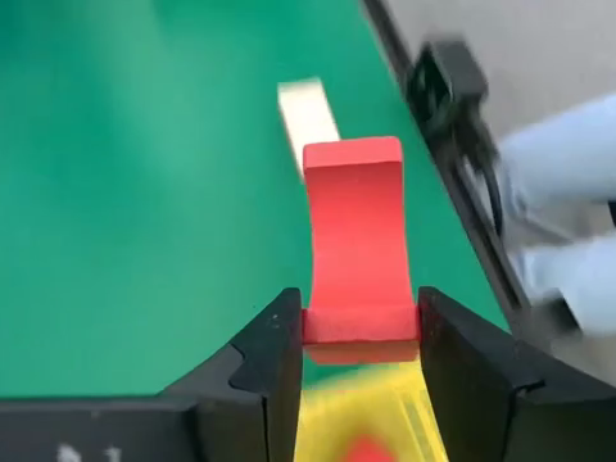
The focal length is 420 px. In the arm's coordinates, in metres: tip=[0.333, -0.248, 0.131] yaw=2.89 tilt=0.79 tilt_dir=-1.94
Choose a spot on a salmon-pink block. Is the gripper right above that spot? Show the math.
Salmon-pink block: pixel (361, 322)
Going straight down, the gripper lands at: (358, 307)
Gap right in the image ≈ 0.001 m
Gap up in the image ≈ -0.004 m
Image right, in the arm's axes = (cos(yaw), sin(yaw)) = (cos(2.89), sin(2.89)) = (-0.969, 0.249)
Image up, in the arm's axes = (-sin(yaw), cos(yaw)) = (-0.249, -0.969)
Move = gap right × image right + gap up × image up = 0.001 × (-0.969, 0.249) + (-0.004) × (-0.249, -0.969) = (0.000, 0.004) m
Goal = tip + move = (0.333, -0.248) + (0.000, 0.004) = (0.333, -0.244) m
Length of the move = √(0.000² + 0.004²) = 0.004 m
Lined up (within 0.02 m)? 0.004 < 0.02, so yes
